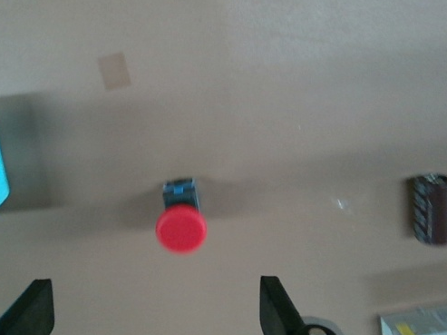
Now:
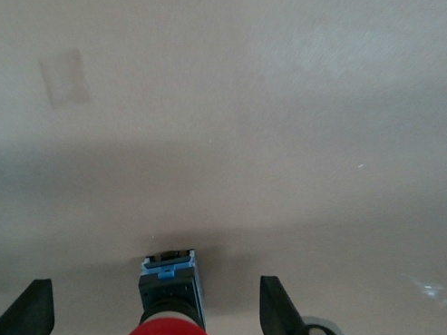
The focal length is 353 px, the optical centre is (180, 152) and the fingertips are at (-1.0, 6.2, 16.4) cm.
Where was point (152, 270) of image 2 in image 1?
[170, 189]
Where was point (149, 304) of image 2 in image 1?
[169, 205]
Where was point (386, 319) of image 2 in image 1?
[313, 222]
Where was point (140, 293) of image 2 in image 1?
[164, 199]
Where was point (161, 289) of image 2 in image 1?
[176, 199]
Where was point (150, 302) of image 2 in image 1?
[170, 204]
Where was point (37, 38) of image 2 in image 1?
[96, 45]
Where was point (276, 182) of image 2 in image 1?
[246, 137]
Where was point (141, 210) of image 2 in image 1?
[162, 153]
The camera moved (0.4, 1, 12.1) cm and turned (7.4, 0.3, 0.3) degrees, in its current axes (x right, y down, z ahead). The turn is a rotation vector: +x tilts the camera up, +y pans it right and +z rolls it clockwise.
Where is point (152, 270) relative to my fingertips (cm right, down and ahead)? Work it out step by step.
Same point in image 1: (170, 189)
Lens distortion: small
Corrected for the turn = (170, 189) rotated by (-7.4, -0.3, -0.3) degrees = (168, 236)
Parallax in y = 236 − 270 = -34 px
Pixels from centre = 236 − 152 = 84 px
Depth = (focal length × move down − pixels from centre × move ahead) ÷ parallax = (353 × 1 − 84 × 12.1) ÷ (-34) = (353 − 1016.4) ÷ (-34) = -663.4 ÷ (-34) = 19.5 cm
Right of the camera = (x − centre x) × depth ÷ focal length = (152 − 180) × 19.5 ÷ 353 = -1.5 cm
Down from the camera = (y − centre y) × depth ÷ focal length = (270 − 152) × 19.5 ÷ 353 = 6.5 cm
Offset = (right, down, depth) − fingertips = (-1.5, 6.5, 19.5) − (-1.0, 6.2, 16.4) = (-0.5, 0.3, 3.1) cm
Is that point where the fingertips would close? no
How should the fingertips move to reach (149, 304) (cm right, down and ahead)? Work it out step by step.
Same point in image 1: (169, 205)
Lens distortion: small
Corrected for the turn = (169, 205) rotated by (-7.4, -0.3, -0.3) degrees = (167, 253)
Parallax in y = 253 − 304 = -51 px
Pixels from centre = 253 − 152 = 101 px
Depth = (focal length × move down − pixels from centre × move ahead) ÷ parallax = (353 × 1 − 101 × 12.1) ÷ (-51) = (353 − 1222.1) ÷ (-51) = -869.1 ÷ (-51) = 17.0 cm
Right of the camera = (x − centre x) × depth ÷ focal length = (149 − 180) × 17.0 ÷ 353 = -1.5 cm
Down from the camera = (y − centre y) × depth ÷ focal length = (304 − 152) × 17.0 ÷ 353 = 7.3 cm
Offset = (right, down, depth) − fingertips = (-1.5, 7.3, 17.0) − (-1.0, 6.2, 16.4) = (-0.5, 1.1, 0.6) cm
Is that point where the fingertips would close? maybe
